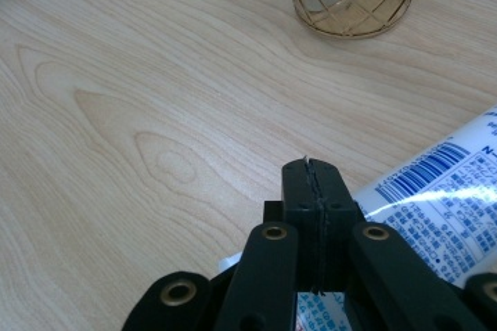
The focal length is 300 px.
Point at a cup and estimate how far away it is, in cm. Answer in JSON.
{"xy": [339, 17], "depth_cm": 16.2}
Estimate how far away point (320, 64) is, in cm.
16.7
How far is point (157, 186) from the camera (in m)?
0.142
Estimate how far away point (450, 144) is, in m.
0.104
